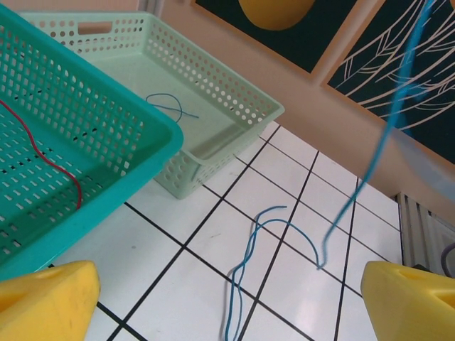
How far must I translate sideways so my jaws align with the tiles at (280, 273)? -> right 6.5 cm
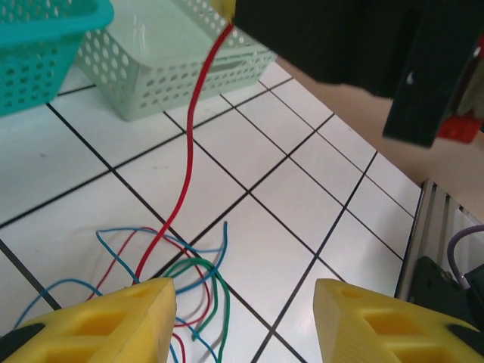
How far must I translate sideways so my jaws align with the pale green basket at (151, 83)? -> left 8.7 cm
